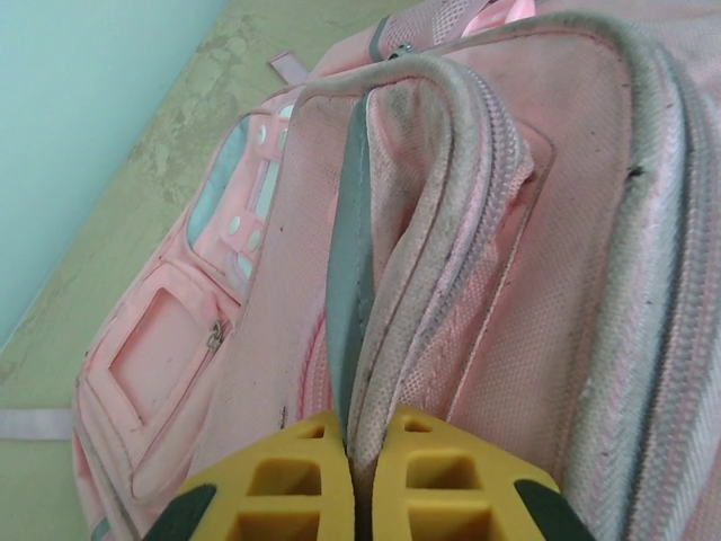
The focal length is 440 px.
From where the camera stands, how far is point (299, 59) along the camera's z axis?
50.5 centimetres

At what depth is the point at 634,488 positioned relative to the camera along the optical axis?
7.1 centimetres

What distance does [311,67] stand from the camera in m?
0.49

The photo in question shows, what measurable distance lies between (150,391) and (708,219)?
320mm

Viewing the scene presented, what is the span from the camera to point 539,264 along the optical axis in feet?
0.31

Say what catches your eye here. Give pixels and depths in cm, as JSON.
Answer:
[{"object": "zip-edged fabric", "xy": [389, 338], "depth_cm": 7.7}]

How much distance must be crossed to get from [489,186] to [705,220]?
0.04 m

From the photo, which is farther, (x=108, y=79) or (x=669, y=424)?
(x=108, y=79)

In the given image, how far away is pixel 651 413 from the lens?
0.07 metres

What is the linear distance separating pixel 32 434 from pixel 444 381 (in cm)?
43.2

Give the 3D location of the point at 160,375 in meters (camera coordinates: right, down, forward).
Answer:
(-0.137, 0.073, 0.306)

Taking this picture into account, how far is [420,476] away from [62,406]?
42.3 cm

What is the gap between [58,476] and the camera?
1.173ft

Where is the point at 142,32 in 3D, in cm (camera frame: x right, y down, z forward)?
(-27.7, -30.8, 56.5)

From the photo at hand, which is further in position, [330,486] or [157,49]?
[157,49]

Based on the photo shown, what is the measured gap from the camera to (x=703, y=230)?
0.249ft

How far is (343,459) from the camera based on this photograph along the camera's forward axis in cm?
6.9

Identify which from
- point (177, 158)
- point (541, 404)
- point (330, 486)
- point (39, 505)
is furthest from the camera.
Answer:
point (177, 158)
